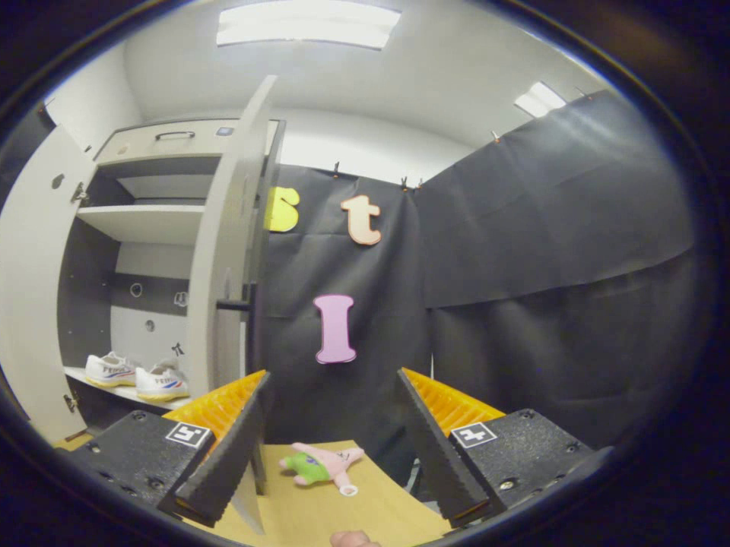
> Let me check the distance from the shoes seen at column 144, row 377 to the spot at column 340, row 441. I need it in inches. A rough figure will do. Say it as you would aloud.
thirty-four inches
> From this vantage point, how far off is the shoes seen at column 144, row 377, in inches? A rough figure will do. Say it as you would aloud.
ten inches
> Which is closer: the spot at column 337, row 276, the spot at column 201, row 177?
the spot at column 201, row 177
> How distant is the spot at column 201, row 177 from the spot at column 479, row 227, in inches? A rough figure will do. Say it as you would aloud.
thirty-eight inches
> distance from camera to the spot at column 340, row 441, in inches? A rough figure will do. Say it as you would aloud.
thirty-one inches
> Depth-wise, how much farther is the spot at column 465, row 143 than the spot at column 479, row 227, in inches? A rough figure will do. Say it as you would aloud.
forty-three inches
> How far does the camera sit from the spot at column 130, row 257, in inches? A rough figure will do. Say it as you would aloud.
nineteen inches
